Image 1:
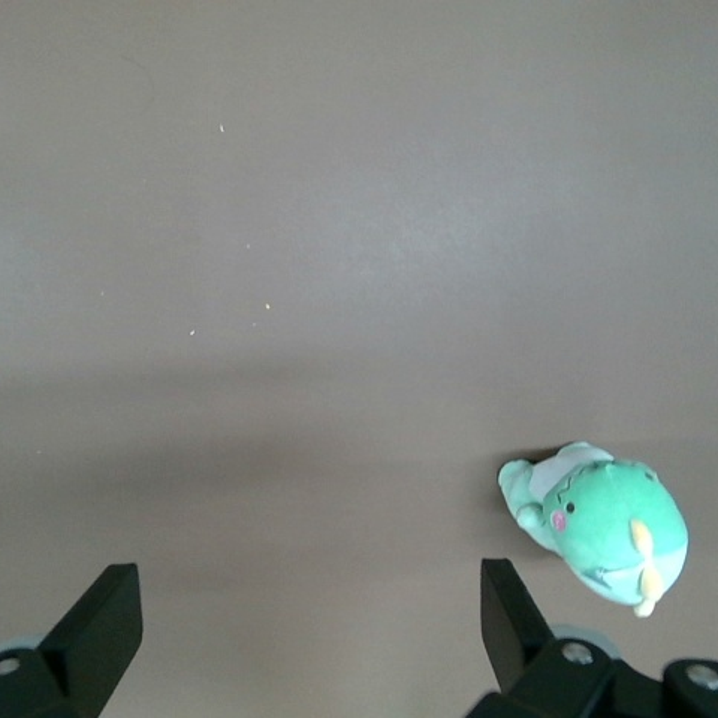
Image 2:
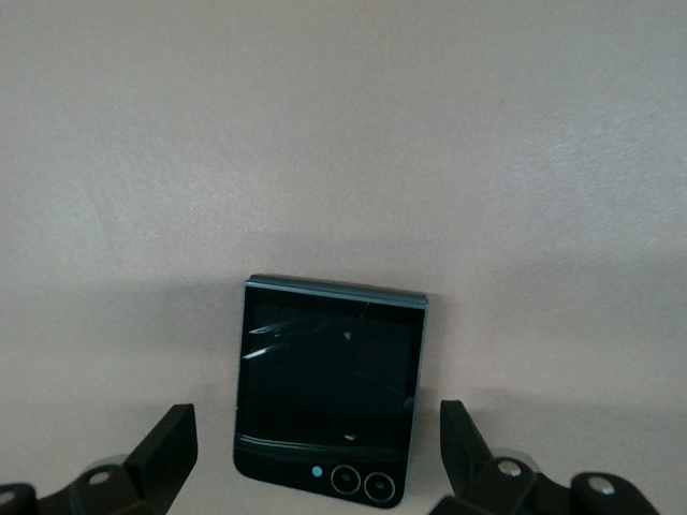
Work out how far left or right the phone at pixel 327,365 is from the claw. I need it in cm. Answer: 0.4 to the right
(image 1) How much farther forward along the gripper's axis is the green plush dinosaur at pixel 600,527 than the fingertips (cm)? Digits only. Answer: 26.4
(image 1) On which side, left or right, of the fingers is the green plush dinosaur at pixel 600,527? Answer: right
